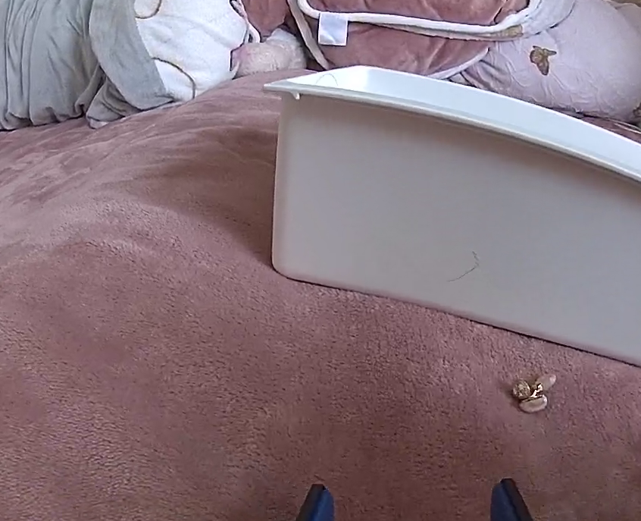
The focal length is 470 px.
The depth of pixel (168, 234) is 220 millimeters.
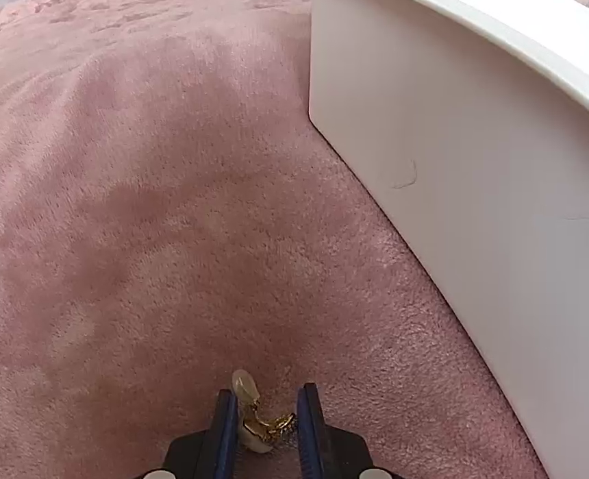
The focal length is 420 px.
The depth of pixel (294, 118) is 221 millimeters.
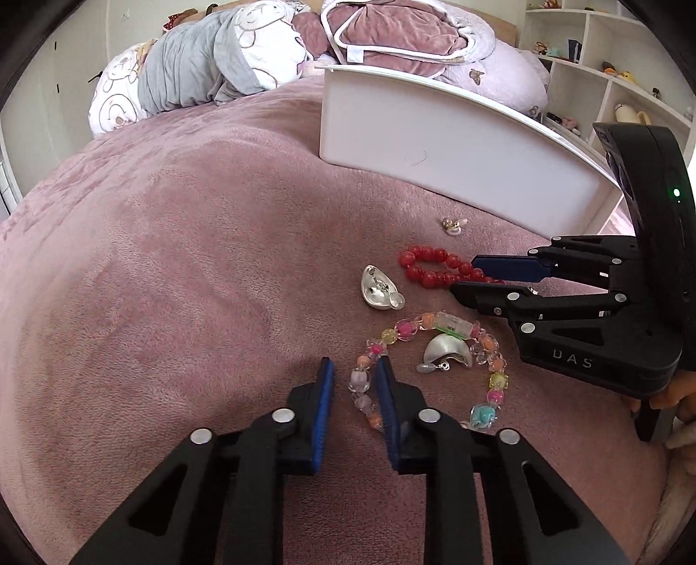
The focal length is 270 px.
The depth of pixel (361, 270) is 151 millimeters.
